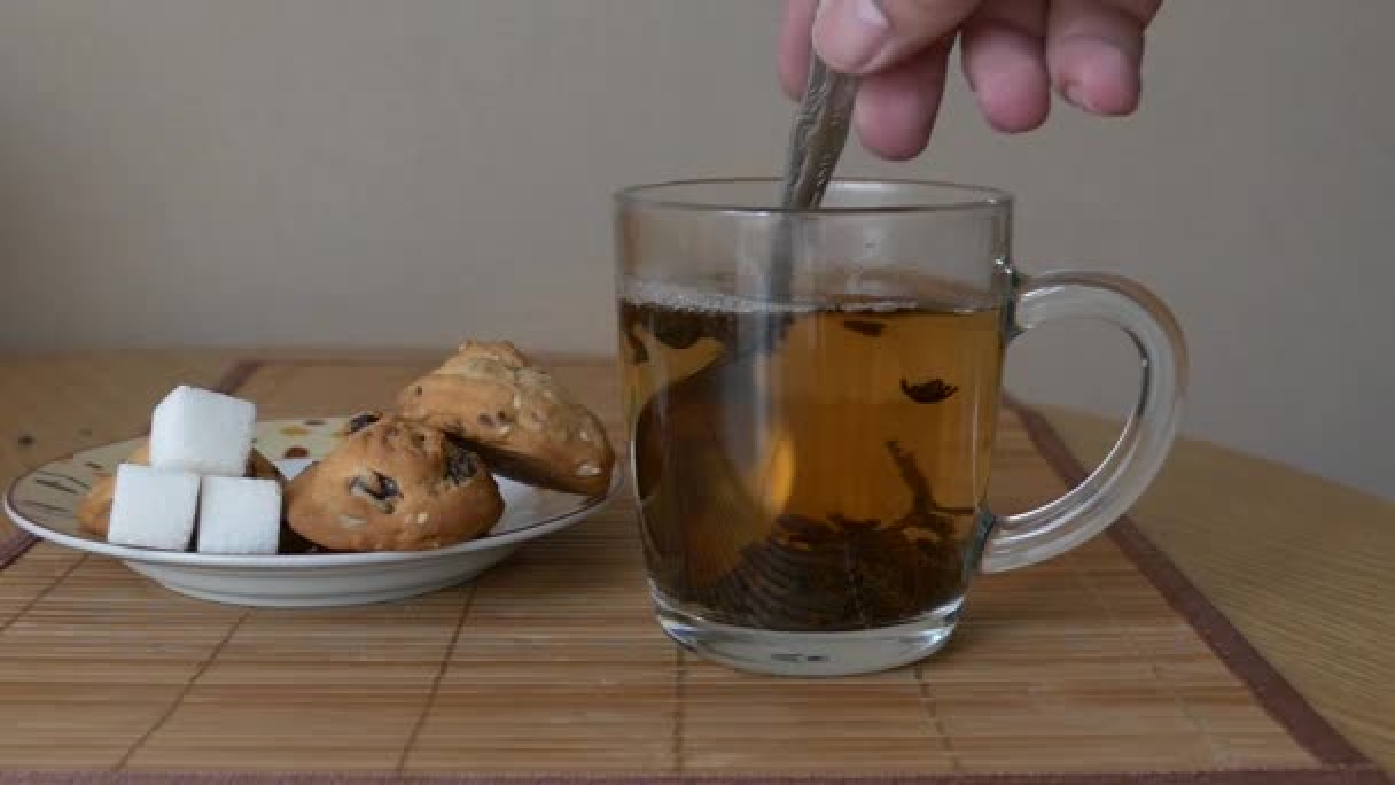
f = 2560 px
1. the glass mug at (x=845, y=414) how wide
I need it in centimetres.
The glass mug at (x=845, y=414): about 11.5 centimetres.
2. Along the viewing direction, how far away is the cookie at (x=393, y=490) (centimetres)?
That's 54.7 centimetres.
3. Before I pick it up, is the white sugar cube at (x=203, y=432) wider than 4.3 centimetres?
No.
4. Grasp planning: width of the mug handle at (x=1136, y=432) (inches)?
roughly 1.6 inches
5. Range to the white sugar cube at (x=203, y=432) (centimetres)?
Close to 56.0 centimetres.
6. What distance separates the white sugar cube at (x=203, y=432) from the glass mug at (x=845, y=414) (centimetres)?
About 14.6 centimetres, straight-line.
